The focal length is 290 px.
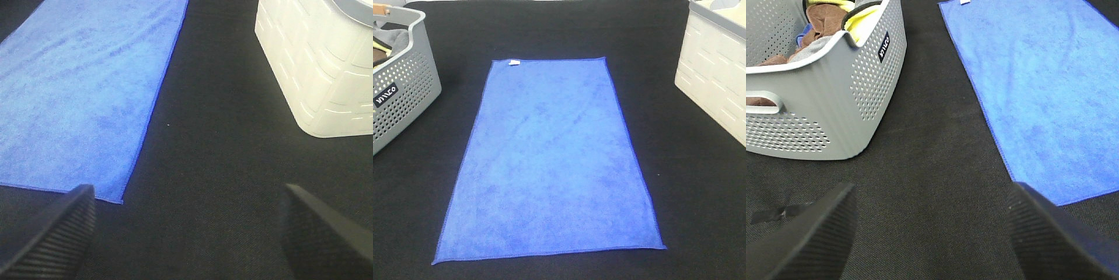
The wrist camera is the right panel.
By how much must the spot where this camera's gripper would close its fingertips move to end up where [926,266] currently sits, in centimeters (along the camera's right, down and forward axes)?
(-0.7, 13.1, 21.9)

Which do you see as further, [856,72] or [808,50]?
[808,50]

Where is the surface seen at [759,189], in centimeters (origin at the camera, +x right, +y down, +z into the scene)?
(-25.8, 9.3, 43.6)

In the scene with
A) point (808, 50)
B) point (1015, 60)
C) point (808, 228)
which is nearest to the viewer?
point (808, 228)

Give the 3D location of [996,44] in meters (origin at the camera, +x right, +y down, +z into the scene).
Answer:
(0.133, -0.171, 0.594)

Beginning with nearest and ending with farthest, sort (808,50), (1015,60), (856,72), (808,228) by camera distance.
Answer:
(808,228)
(856,72)
(808,50)
(1015,60)

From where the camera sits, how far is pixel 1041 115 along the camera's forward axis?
0.462 metres

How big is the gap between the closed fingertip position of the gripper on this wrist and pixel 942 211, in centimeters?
27.1

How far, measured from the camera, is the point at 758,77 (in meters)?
0.308

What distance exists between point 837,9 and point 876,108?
25.7cm

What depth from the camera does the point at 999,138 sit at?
17.46 inches

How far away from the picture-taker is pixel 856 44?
1.195 ft

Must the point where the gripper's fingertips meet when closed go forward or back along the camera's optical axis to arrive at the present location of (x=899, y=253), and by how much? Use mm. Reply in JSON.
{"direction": "forward", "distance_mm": 231}

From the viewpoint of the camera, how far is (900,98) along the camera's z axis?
0.526m

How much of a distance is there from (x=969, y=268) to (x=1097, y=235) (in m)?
0.286

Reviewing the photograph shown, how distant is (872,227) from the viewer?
0.378 meters

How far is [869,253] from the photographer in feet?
1.170

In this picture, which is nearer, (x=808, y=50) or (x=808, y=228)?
(x=808, y=228)

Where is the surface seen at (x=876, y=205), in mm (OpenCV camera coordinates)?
(-75, 108, 396)

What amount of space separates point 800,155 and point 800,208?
8.2 cm

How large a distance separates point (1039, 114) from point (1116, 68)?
17.7cm

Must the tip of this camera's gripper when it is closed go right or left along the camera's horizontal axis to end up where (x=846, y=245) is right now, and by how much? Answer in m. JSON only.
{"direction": "left", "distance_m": 0.031}

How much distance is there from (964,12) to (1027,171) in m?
0.442

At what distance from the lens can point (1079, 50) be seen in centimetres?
54.7

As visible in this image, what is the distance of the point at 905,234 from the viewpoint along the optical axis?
366mm

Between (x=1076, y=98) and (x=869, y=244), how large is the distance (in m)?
0.385

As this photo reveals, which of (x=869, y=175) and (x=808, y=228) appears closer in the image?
(x=808, y=228)
